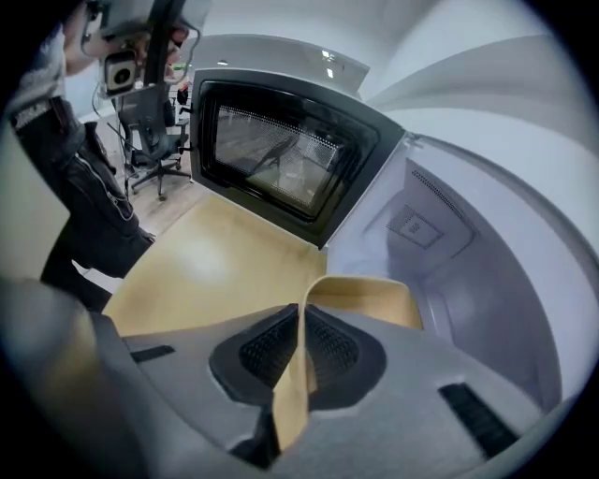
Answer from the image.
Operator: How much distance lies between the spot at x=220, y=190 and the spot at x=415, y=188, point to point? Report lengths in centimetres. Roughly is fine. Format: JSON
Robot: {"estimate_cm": 36}
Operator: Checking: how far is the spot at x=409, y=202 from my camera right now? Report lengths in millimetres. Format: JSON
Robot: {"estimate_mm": 194}
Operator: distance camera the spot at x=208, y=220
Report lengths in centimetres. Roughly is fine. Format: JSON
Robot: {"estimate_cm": 25}
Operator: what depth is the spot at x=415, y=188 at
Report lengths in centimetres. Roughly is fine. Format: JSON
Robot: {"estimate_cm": 16}
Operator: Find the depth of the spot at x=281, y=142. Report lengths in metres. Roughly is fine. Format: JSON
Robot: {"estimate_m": 0.20}
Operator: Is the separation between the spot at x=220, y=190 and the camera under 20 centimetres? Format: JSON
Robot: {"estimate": false}
